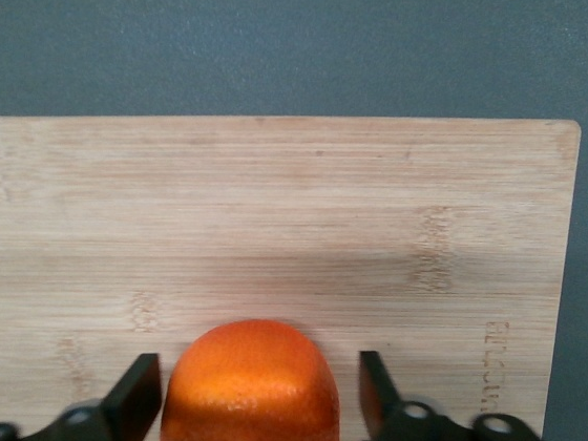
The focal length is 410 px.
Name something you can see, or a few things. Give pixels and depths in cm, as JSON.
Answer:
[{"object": "wooden cutting board", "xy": [263, 205], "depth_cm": 16.8}, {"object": "orange", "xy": [250, 394], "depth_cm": 12.8}]

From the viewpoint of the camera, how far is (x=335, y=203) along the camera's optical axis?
168mm

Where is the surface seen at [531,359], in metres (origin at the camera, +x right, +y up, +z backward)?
(0.105, -0.061, -0.178)

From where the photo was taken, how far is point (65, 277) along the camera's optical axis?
6.77 inches

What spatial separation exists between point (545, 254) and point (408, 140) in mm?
75

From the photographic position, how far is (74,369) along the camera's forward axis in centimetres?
17.8

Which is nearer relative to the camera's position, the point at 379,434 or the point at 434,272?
the point at 379,434

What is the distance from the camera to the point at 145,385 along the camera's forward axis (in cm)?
13.6

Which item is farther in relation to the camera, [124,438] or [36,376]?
[36,376]

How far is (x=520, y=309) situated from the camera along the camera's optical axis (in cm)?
17.4

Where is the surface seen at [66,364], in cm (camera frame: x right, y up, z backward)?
(-10.2, -6.5, -17.8)

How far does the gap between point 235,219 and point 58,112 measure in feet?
0.29

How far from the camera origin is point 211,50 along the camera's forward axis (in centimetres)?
16.9

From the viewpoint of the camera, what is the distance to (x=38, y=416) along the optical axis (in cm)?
18.2

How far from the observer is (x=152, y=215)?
6.62 inches

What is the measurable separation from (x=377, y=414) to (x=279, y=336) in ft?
0.15

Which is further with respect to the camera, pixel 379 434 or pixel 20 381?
pixel 20 381

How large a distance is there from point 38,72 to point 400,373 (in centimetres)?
20.2
